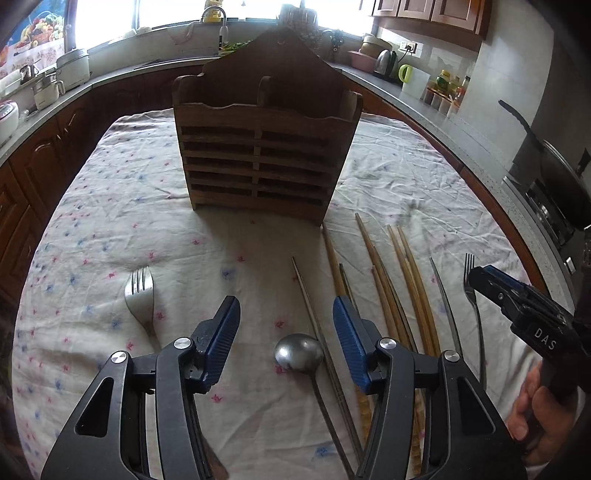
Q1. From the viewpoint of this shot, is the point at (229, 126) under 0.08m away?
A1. Nope

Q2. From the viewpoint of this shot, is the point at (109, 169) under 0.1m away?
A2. Nope

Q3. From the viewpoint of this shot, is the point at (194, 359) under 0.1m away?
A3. Yep

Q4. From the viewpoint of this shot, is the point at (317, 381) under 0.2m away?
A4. Yep

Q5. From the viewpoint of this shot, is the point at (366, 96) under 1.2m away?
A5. Yep

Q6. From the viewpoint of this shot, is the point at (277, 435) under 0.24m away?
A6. Yep

